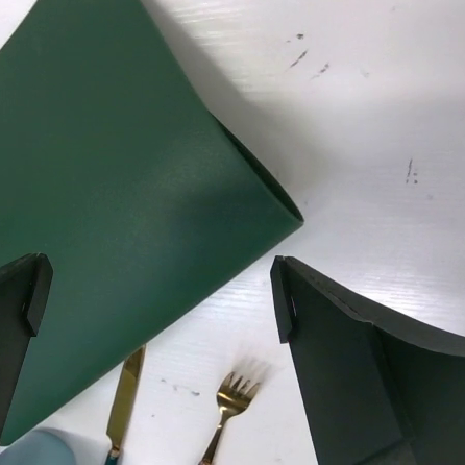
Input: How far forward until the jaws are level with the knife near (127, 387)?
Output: about 21 millimeters
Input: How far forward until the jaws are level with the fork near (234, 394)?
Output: about 8 millimeters
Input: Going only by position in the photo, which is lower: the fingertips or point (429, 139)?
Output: the fingertips
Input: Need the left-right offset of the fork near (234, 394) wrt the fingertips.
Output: 48 millimeters right
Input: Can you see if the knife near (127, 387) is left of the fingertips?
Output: yes
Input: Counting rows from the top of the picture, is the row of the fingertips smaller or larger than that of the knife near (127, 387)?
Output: smaller
